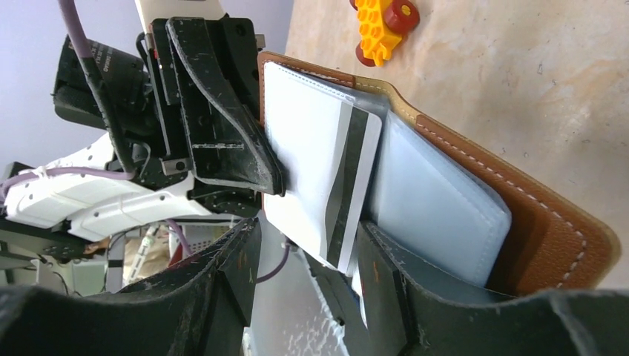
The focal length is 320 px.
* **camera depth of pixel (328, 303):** 380mm
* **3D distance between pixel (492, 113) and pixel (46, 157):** 748mm
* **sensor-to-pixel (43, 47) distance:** 538mm
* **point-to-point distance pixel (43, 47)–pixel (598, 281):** 745mm
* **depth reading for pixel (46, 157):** 608mm
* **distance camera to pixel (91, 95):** 246mm
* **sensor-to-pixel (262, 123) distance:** 174mm
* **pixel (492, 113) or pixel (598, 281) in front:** Pixel (598, 281)
